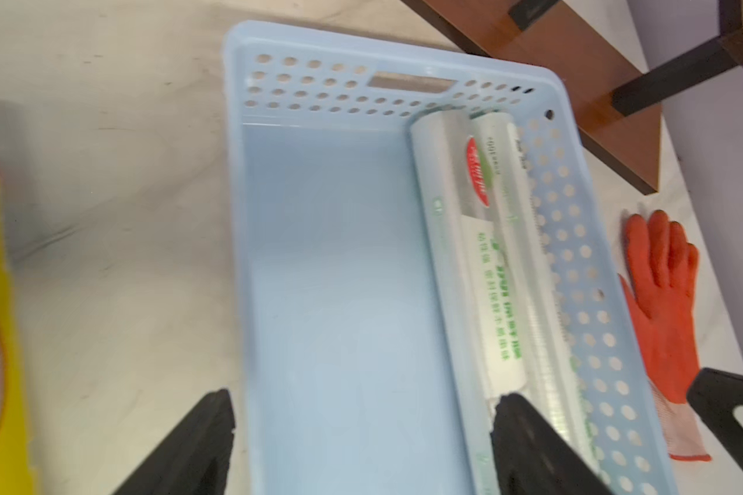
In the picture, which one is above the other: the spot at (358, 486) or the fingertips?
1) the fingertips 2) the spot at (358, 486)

1

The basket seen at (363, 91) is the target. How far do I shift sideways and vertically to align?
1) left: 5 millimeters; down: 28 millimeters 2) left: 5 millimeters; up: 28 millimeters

2

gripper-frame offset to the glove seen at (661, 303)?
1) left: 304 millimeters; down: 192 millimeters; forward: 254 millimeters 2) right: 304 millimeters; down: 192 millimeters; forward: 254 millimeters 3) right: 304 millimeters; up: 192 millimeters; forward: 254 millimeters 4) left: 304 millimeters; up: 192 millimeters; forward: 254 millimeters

2

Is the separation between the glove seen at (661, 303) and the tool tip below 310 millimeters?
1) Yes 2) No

2

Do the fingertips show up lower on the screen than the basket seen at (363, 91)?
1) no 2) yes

2

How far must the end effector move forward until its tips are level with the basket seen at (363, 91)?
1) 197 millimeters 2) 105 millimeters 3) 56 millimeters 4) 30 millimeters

1

